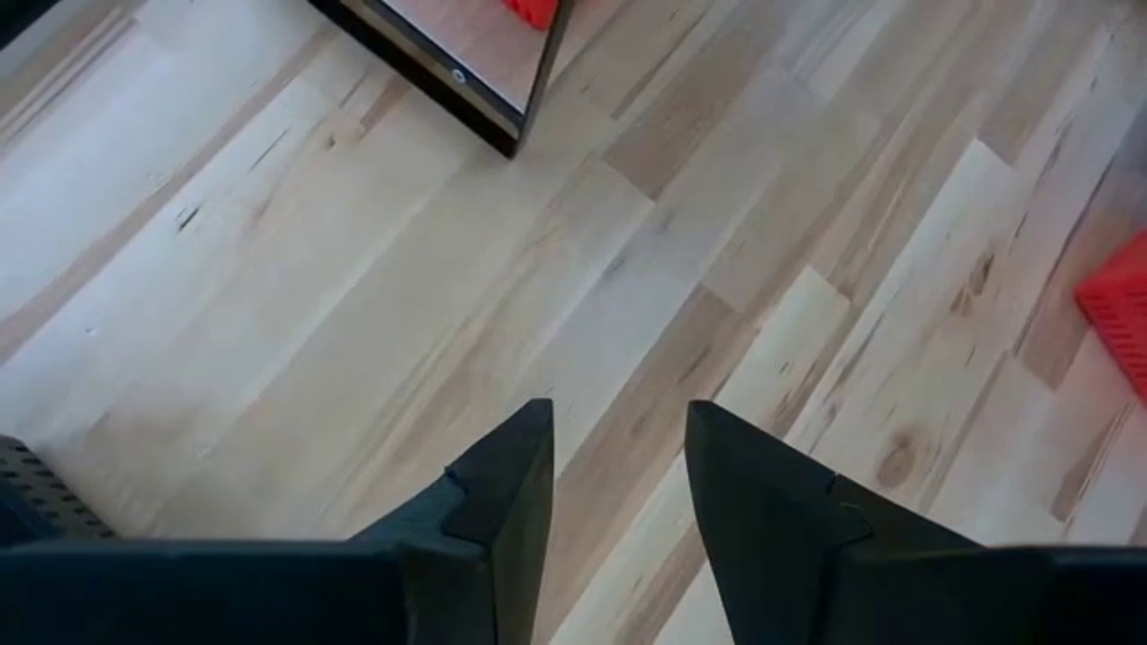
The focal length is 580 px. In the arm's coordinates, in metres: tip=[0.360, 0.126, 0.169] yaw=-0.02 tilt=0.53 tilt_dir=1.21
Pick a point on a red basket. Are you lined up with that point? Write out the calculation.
Red basket: pixel (1113, 292)
Going straight down, the gripper lands at: (528, 420)
Offset right in the picture: about 0.343 m
Offset up in the picture: about 0.073 m
Picture right, in the arm's axes = (cos(yaw), sin(yaw)) = (cos(-0.02), sin(-0.02)) = (1.000, -0.020)
Picture up, in the arm's axes = (-sin(yaw), cos(yaw)) = (0.020, 1.000)
Move = offset right * picture right + offset up * picture up = 0.343 * (1.000, -0.020) + 0.073 * (0.020, 1.000) = (0.344, 0.066) m
Target = tip + move = (0.360, 0.126) + (0.344, 0.066) = (0.704, 0.192) m
Length of the move = sqrt(0.344^2 + 0.066^2) = 0.350 m
Lined up (within 0.02 m)? 0.350 >= 0.02, so no
